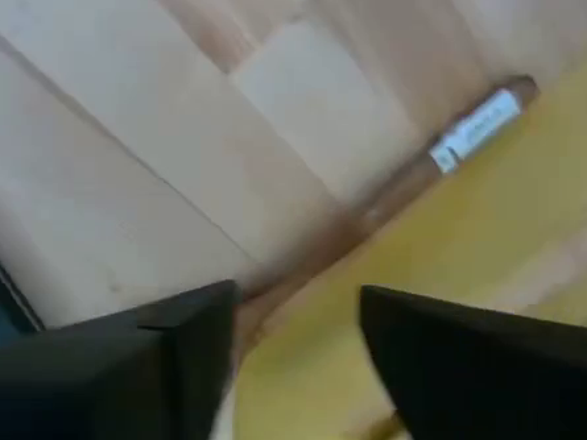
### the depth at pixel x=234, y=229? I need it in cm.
18.1

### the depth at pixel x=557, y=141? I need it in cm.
16.4

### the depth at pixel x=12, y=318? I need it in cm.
15.9

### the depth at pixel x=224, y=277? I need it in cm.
18.9

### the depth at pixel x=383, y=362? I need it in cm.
9.9

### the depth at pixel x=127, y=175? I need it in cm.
16.2

